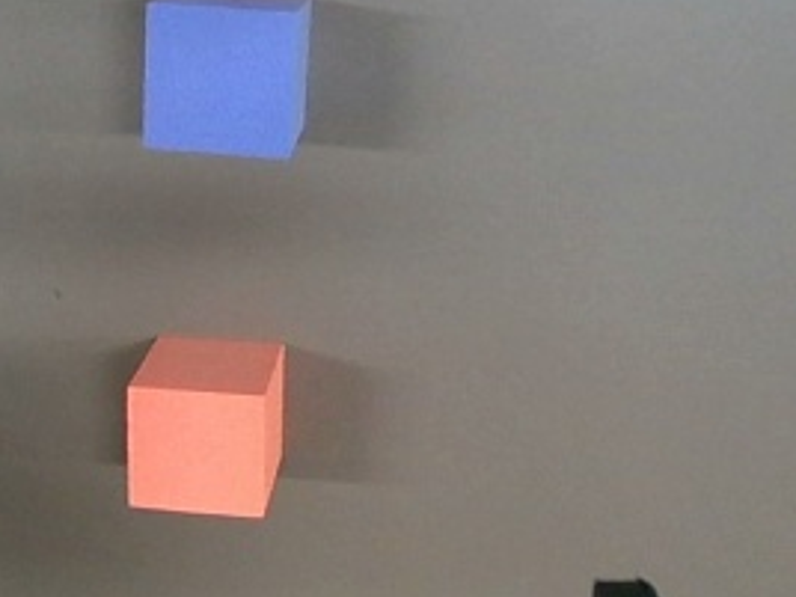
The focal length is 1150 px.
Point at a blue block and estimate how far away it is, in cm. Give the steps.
Location: (227, 54)
Endpoints: (147, 71), (304, 78)
Span in pixels = √((304 − 147)² + (78 − 71)²) = 157 px
Actual span ≈ 6.3 cm
Distance from the camera = focal length × actual span ÷ span in pixels = 1150 × 6.3 ÷ 157 = 46.1 cm
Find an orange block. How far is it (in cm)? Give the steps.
Location: (200, 396)
Endpoints: (200, 511), (209, 339)
Span in pixels = √((209 − 200)² + (511 − 339)²) = 172 px
Actual span ≈ 7.9 cm
Distance from the camera = focal length × actual span ÷ span in pixels = 1150 × 7.9 ÷ 172 = 52.8 cm
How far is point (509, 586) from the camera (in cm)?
57.8
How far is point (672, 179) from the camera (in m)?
0.513
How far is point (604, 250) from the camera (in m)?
0.525
